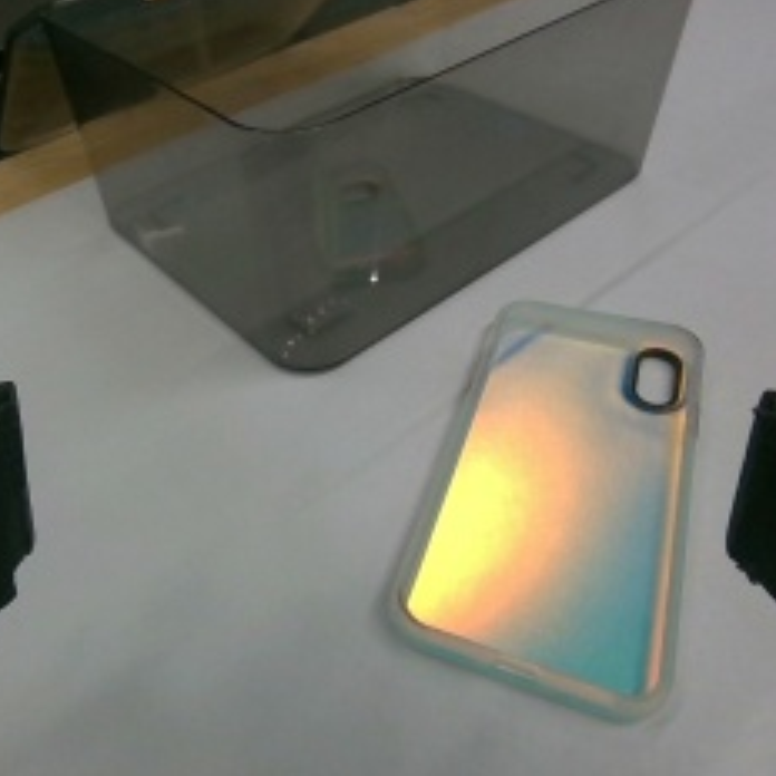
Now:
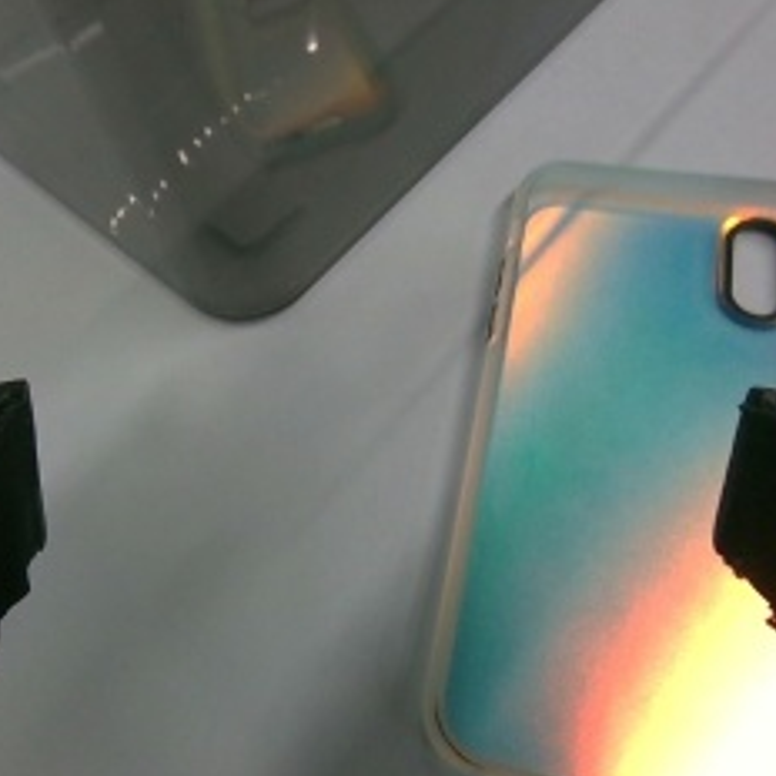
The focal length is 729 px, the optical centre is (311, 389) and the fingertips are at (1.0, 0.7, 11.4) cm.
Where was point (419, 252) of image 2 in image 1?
[428, 346]
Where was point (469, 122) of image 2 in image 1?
[472, 275]
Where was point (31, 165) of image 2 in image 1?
[178, 267]
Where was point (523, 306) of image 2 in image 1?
[493, 384]
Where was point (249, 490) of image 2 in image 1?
[288, 471]
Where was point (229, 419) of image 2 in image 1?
[282, 429]
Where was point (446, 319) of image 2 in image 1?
[440, 386]
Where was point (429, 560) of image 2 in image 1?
[409, 522]
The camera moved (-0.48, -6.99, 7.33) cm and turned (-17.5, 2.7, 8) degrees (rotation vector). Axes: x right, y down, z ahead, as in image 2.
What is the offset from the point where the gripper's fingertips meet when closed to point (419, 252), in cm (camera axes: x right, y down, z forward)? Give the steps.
In image 1: (428, 346)
Lens distortion: small
With the camera's turn undone = (428, 346) rotated by (17.5, -2.7, -8) degrees = (376, 98)
Disparity in y = 98 - 252 = -154 px
Pixels from centre = 98 - 389 = -291 px
Depth = (focal length * move down - pixels from centre * move ahead) / disparity = (729 * (-6.99) - (-291) * 7.33) / (-154) = (-5095.71 - (-2133.03)) / (-154) = -2962.68 / (-154) = 19.2 cm
Right of the camera = (x - centre x) * depth / focal length = (419 - 311) * 19.2 / 729 = 2.8 cm
Down from the camera = (y - centre y) * depth / focal length = (252 - 389) * 19.2 / 729 = -3.6 cm
From the fingertips = (right, down, depth) - fingertips = (2.8, -3.6, 19.2) - (1.0, 0.7, 11.4) = (1.8, -4.3, 7.8) cm
Is that point where the fingertips would close? no
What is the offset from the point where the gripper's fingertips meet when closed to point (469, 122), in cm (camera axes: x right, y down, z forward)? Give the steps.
In image 1: (472, 275)
Lens distortion: small
With the camera's turn undone = (472, 275) rotated by (17.5, -2.7, -8) degrees = (416, 8)
Disparity in y = 8 - 122 = -114 px
Pixels from centre = 8 - 389 = -381 px
Depth = (focal length * move down - pixels from centre * move ahead) / disparity = (729 * (-6.99) - (-381) * 7.33) / (-114) = (-5095.71 - (-2792.73)) / (-114) = -2302.98 / (-114) = 20.2 cm
Right of the camera = (x - centre x) * depth / focal length = (469 - 311) * 20.2 / 729 = 4.4 cm
Down from the camera = (y - centre y) * depth / focal length = (122 - 389) * 20.2 / 729 = -7.4 cm
From the fingertips = (right, down, depth) - fingertips = (4.4, -7.4, 20.2) - (1.0, 0.7, 11.4) = (3.4, -8.1, 8.8) cm
Is that point where the fingertips would close? no
